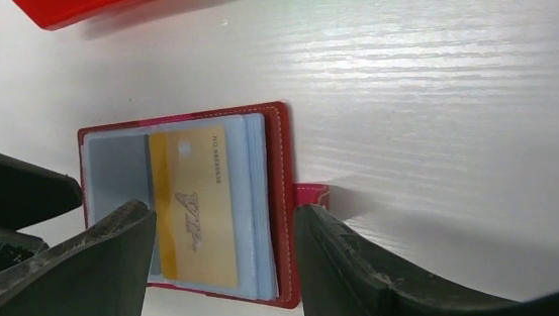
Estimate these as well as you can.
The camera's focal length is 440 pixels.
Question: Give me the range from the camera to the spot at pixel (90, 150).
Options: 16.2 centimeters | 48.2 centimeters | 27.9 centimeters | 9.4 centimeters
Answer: 27.9 centimeters

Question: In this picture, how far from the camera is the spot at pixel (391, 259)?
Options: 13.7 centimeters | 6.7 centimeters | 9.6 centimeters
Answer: 9.6 centimeters

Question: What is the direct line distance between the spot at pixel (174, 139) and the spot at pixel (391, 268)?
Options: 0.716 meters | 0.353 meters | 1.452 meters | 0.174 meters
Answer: 0.174 meters

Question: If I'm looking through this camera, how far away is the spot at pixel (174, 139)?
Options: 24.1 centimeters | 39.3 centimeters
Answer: 24.1 centimeters

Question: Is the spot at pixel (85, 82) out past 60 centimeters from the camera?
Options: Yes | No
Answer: No

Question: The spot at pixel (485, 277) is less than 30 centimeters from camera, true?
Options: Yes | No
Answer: Yes

